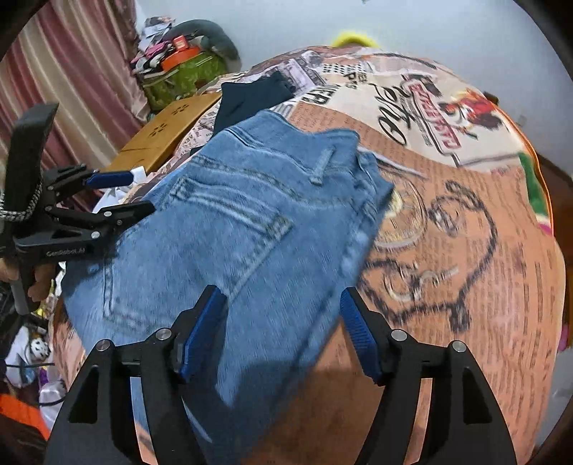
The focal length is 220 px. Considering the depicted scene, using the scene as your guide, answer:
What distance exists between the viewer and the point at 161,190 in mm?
191

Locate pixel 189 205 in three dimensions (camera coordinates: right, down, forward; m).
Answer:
(-0.073, -0.026, 0.168)

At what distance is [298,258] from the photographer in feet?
0.460

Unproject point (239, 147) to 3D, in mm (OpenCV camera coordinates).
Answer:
(-41, -93, 214)

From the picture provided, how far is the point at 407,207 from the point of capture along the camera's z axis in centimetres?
22.3

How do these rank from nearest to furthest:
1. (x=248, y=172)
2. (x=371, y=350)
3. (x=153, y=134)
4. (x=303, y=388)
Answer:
1. (x=371, y=350)
2. (x=303, y=388)
3. (x=248, y=172)
4. (x=153, y=134)

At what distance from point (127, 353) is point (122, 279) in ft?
0.261

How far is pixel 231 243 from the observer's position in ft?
0.476

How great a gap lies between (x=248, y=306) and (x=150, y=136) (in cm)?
80.4

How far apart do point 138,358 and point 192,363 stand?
2.2 cm

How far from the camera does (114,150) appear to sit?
3.993 ft

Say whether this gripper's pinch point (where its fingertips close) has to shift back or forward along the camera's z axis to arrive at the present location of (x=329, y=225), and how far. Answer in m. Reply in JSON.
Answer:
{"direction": "forward", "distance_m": 0.027}

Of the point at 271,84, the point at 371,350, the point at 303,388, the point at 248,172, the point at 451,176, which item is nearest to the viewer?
the point at 371,350

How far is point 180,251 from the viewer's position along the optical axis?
13.9 cm

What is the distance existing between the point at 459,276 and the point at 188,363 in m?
0.229

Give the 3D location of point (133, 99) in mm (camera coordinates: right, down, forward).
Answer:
(-1188, -1125, 1250)

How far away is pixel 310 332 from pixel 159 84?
185.2 cm

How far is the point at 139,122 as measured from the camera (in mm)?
1309

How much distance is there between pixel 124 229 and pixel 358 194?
0.199m

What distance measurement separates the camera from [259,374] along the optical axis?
100 millimetres

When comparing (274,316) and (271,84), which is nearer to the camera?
(274,316)

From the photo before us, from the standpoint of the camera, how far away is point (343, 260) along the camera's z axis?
14.5 cm

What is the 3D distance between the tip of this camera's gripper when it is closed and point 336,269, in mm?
40

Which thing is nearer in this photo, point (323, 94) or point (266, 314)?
point (266, 314)

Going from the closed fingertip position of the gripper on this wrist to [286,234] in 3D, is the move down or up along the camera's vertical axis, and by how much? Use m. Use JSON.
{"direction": "up", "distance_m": 0.038}

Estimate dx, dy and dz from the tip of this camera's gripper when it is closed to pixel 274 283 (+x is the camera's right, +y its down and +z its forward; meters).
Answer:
(-0.004, -0.009, 0.000)

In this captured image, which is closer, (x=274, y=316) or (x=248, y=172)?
(x=274, y=316)
